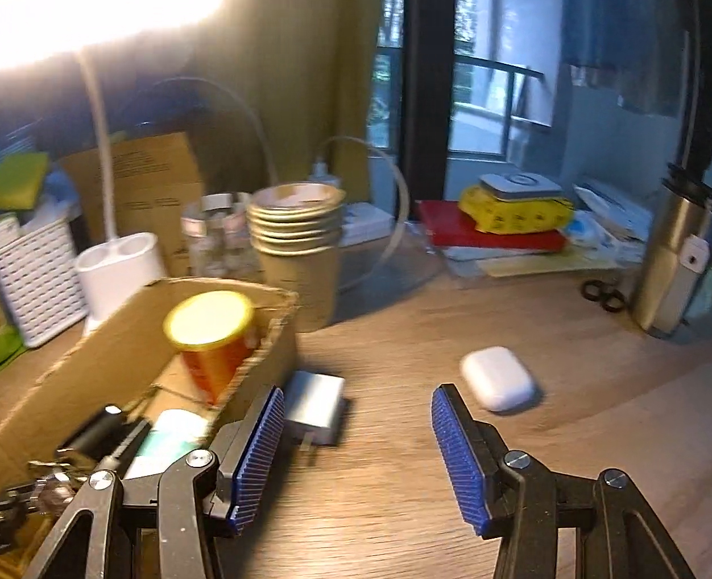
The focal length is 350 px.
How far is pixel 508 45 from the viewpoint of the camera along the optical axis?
5.871ft

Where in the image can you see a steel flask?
(670, 263)

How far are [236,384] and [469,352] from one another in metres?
0.192

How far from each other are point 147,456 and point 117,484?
0.105 metres

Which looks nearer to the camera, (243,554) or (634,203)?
(243,554)

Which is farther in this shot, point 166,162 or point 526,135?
point 526,135

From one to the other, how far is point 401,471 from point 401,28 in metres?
0.589

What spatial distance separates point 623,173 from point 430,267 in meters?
2.174

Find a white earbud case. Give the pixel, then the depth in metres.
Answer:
(499,378), 0.223 metres

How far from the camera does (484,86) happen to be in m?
1.999

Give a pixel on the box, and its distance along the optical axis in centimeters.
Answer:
(78, 365), 17.4 centimeters

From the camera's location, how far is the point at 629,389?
0.729 ft

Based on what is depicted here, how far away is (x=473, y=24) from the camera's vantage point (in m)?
1.832

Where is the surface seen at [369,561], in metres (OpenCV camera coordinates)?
(0.007, 0.141, 0.142)

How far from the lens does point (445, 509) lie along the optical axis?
16.6 centimetres

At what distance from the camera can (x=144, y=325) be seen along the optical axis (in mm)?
232

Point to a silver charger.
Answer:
[314,408]

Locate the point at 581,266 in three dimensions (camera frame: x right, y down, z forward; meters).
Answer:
(0.283, -0.031, 0.375)

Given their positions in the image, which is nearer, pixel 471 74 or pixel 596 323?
pixel 596 323

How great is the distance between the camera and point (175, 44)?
0.287 meters

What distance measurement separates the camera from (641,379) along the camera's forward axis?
229mm
